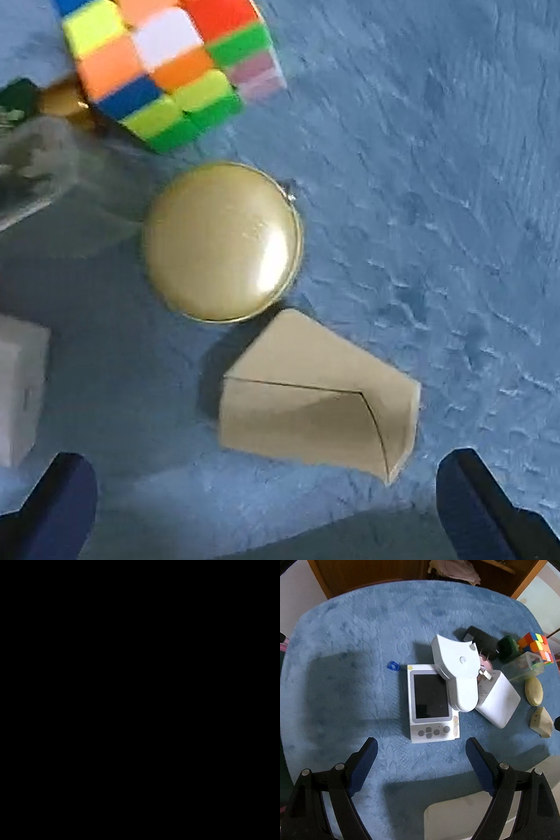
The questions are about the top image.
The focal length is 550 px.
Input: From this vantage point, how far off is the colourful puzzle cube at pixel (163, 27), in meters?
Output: ~0.138 meters
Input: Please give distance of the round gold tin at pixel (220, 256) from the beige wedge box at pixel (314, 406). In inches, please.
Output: ~2.2 inches
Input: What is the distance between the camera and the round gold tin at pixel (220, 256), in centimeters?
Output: ~17.0 centimeters
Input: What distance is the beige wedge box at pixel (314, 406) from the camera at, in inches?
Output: ~6.1 inches
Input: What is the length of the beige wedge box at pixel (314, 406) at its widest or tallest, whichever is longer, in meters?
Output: ~0.058 meters
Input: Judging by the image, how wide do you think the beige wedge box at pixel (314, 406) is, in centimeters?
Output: ~3.9 centimeters
